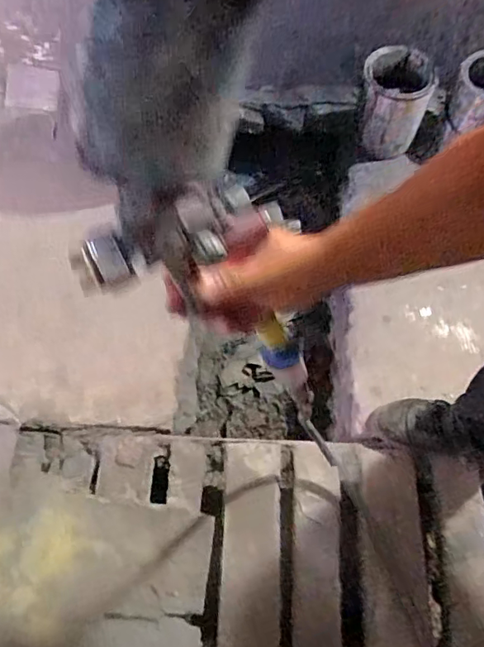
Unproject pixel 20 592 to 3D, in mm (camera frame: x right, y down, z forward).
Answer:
(-395, 479, 914)

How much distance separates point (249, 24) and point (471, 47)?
1.799 feet

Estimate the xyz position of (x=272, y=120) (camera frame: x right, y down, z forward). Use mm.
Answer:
(84, -568, 1436)

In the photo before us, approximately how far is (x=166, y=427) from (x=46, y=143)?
34.27 inches

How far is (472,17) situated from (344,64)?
0.313 m

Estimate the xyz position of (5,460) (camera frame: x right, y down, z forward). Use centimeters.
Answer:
(-46.8, 27.0, 101.4)

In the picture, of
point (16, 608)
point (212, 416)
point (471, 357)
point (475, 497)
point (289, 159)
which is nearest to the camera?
point (16, 608)

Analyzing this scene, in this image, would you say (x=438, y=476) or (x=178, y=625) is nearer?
(x=178, y=625)

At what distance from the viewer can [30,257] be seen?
1.332 m

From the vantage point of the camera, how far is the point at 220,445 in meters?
1.076

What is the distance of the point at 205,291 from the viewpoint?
13.39 inches

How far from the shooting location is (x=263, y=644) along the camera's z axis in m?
0.917

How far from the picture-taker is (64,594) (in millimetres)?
923

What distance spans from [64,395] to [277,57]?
95.2 centimetres

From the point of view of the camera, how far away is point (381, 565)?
38.42 inches

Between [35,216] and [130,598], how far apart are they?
890mm

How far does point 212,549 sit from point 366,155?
100.5 cm

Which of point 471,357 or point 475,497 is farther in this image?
point 471,357

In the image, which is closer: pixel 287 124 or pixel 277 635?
pixel 277 635

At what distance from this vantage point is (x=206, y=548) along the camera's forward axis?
3.169 ft

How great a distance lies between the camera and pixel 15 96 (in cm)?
144.8

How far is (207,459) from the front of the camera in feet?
3.515

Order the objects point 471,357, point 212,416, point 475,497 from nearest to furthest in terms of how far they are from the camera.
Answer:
point 475,497, point 471,357, point 212,416
